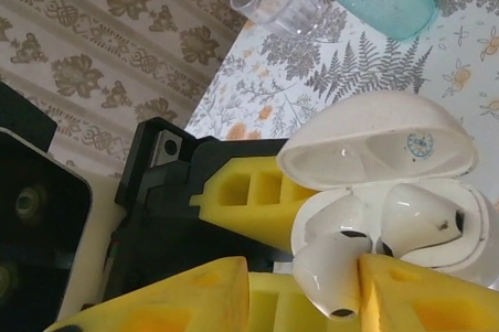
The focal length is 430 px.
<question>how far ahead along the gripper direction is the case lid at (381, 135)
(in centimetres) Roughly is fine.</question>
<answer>The case lid at (381, 135) is 1 centimetre ahead.</answer>
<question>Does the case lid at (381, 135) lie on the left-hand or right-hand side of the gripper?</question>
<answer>My answer: right.</answer>
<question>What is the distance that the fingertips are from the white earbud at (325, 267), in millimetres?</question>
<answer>Distance is 10 millimetres.</answer>
